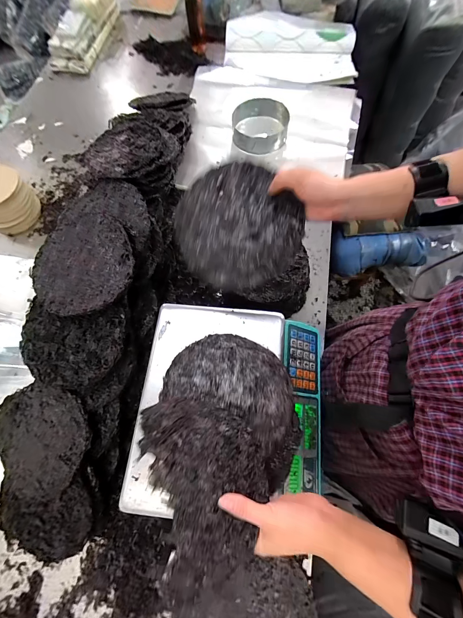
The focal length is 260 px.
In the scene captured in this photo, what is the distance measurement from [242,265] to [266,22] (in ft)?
4.29

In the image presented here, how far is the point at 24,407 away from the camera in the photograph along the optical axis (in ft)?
1.60

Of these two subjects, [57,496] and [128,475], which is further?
[57,496]

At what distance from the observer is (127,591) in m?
0.47

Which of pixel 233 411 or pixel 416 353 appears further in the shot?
pixel 233 411

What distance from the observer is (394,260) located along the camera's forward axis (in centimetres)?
95.6

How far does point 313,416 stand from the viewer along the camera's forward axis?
0.47 meters

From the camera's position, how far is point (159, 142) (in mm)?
576

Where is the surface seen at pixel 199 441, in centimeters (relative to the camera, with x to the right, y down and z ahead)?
(-4.2, 17.5, 34.0)

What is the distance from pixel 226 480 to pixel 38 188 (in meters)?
1.00

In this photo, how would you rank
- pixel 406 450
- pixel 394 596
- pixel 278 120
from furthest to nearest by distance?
pixel 278 120, pixel 406 450, pixel 394 596

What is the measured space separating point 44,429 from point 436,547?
23.08 inches

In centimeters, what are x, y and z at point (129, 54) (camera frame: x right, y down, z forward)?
(-41.3, -102.3, 103.6)

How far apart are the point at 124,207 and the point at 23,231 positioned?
479 mm

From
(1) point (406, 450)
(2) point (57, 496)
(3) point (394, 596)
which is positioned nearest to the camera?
(3) point (394, 596)

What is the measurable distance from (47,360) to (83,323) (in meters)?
0.10

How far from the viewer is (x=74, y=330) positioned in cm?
48.0

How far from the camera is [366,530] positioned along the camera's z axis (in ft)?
0.87

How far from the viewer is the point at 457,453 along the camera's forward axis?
226mm

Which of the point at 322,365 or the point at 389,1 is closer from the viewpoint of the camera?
the point at 322,365

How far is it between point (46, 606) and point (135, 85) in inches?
61.15

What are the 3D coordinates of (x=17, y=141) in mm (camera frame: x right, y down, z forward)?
(-753, -591, 906)

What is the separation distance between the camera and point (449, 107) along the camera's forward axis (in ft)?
4.78
